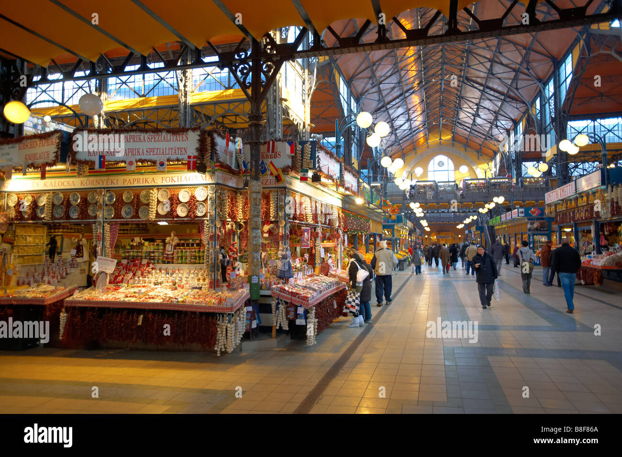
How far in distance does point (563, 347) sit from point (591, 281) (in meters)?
9.07

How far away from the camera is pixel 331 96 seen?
23250 millimetres

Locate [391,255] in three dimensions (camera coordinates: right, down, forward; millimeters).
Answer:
(1926, 644, 10039)

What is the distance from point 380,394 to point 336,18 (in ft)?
16.2

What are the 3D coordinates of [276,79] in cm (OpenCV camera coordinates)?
(-84, -368, 1031)

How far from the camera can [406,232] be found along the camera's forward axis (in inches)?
1371

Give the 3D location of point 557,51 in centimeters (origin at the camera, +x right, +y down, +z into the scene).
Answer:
(1457, -1047, 2472)

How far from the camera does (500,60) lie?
27500mm

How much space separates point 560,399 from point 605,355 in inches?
81.6

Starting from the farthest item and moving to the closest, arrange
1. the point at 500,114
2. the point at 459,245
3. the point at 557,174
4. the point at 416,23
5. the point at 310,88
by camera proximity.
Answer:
1. the point at 459,245
2. the point at 500,114
3. the point at 557,174
4. the point at 416,23
5. the point at 310,88

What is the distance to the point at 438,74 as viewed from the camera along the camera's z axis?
3144 cm

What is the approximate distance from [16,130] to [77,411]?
6.75m

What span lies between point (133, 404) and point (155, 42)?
5.14 meters

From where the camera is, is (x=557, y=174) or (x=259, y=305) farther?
(x=557, y=174)

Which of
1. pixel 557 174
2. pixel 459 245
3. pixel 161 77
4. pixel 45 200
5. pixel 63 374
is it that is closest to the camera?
pixel 63 374

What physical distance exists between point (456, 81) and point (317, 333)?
29728 mm

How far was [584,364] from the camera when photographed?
16.9 feet

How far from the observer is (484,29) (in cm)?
549

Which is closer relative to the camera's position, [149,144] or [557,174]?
[149,144]

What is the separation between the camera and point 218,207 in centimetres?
680

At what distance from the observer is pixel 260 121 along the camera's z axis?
6613mm

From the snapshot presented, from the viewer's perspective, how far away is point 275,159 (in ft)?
24.4

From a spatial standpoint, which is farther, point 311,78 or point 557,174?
point 557,174
